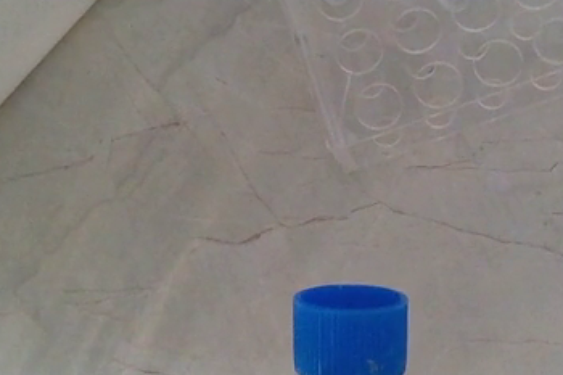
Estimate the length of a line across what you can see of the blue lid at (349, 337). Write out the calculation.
Physical size ≈ 1.4 cm
Edges: (293, 337), (406, 337)
Size in pixels = 406 − 293 = 113 px
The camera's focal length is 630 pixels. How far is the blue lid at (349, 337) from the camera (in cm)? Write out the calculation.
Depth = focal length × physical size / size in pixels = 630 × 1.4 / 113 = 7.8 cm
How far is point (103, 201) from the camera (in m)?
0.238
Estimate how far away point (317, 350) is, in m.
0.079
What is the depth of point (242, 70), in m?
0.237
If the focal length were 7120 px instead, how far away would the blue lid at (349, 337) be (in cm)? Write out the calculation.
Depth = focal length × physical size / size in pixels = 7120 × 1.4 / 113 = 88.2 cm
